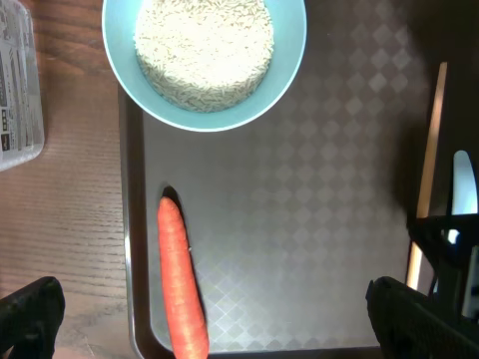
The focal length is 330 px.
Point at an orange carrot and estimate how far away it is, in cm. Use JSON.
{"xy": [186, 315], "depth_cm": 25.0}
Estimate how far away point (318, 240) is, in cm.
27.1
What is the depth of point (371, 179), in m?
0.264
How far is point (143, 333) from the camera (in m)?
0.271
